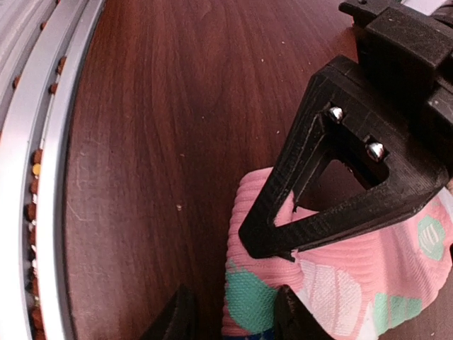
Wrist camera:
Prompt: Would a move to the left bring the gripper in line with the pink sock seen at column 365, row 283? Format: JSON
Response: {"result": false}

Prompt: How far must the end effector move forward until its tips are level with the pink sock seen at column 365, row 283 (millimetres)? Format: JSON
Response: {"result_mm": 17}

